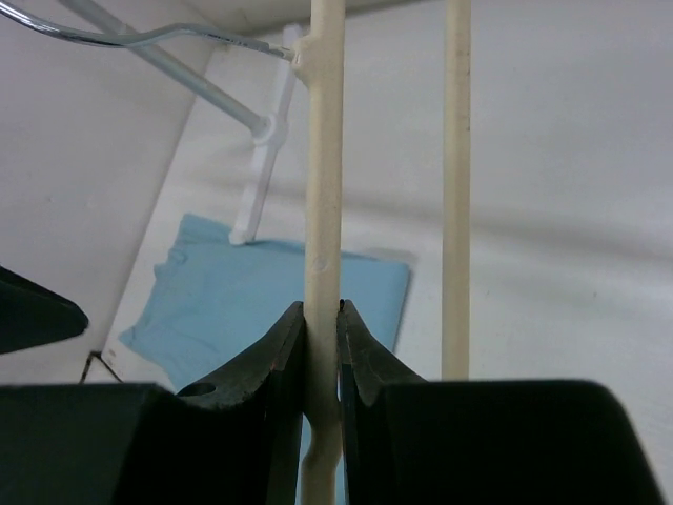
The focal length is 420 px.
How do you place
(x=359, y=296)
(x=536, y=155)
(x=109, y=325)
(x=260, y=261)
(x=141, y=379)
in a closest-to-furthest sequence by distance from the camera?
(x=536, y=155) → (x=359, y=296) → (x=260, y=261) → (x=141, y=379) → (x=109, y=325)

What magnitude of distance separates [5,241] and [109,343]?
26.5 centimetres

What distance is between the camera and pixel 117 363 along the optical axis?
80.0cm

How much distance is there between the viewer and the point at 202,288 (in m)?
0.67

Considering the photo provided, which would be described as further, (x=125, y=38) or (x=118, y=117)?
(x=118, y=117)

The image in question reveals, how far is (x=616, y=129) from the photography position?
0.36m

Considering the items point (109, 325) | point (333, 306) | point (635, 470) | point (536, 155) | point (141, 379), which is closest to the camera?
point (635, 470)

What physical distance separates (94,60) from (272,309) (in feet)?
1.91

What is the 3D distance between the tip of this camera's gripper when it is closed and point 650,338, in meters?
0.29

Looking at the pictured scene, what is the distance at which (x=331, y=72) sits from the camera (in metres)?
0.13

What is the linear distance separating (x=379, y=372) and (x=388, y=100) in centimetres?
50.7

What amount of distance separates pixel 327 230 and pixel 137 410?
96 millimetres

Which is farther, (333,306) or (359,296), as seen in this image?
(359,296)

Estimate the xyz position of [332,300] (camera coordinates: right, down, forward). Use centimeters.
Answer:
(-0.2, 1.3, 12.6)

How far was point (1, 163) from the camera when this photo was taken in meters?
0.69

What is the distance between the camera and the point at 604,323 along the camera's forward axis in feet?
1.07

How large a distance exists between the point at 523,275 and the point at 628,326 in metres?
0.09

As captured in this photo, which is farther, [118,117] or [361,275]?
[118,117]

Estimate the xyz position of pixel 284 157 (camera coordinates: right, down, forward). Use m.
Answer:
(-0.083, -0.150, 0.634)

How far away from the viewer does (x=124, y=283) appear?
86.9 cm

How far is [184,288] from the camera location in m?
0.71

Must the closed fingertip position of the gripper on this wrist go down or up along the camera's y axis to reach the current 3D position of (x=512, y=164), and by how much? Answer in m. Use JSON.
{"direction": "up", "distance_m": 0.109}

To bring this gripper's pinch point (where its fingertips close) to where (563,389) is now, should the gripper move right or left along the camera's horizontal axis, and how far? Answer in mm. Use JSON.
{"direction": "right", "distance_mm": 23}

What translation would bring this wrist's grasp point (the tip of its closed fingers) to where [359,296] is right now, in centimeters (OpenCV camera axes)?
(2.9, 2.7, 32.7)

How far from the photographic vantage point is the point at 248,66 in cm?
77.4

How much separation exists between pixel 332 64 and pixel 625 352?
0.32 meters

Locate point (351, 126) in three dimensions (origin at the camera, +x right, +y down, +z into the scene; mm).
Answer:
(18, -174, 563)
